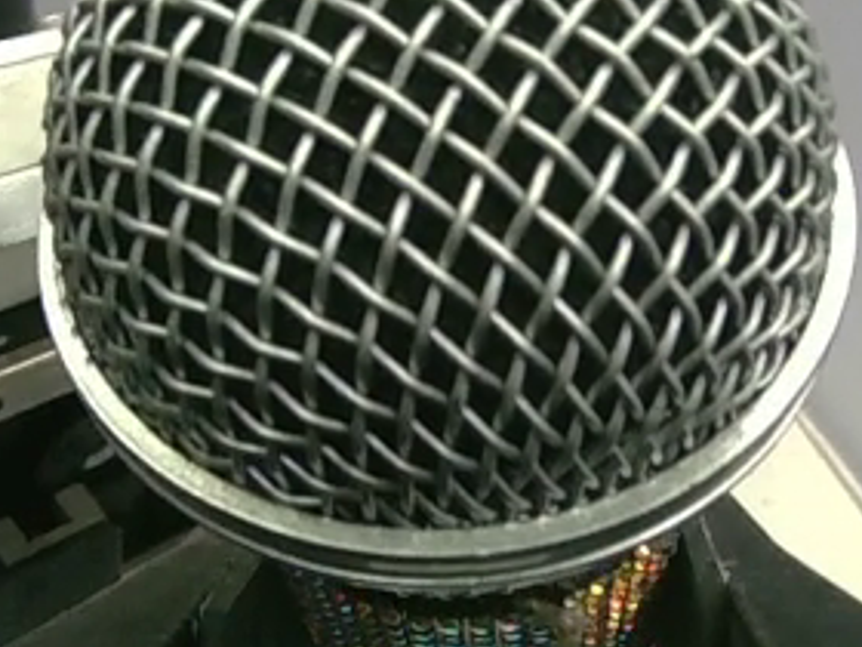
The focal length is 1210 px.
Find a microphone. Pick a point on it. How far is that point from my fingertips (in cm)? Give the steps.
Where the fingertips would meet: pixel (491, 478), depth ~ 14.9 cm
Microphone: pixel (447, 235), depth ~ 6.9 cm
Ahead = object depth - fingertip depth = 6.9 - 14.9 = -8.0 cm
Right of the fingertips ~ 0.1 cm
Down from the fingertips ~ -2.4 cm
Total distance = sqrt(ahead**2 + right**2 + down**2) = sqrt((-8.0)**2 + 0.1**2 + (-2.4)**2) = 8.4 cm
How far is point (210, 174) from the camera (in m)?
0.072
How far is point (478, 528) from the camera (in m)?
0.081
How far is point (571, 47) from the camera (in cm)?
7.0
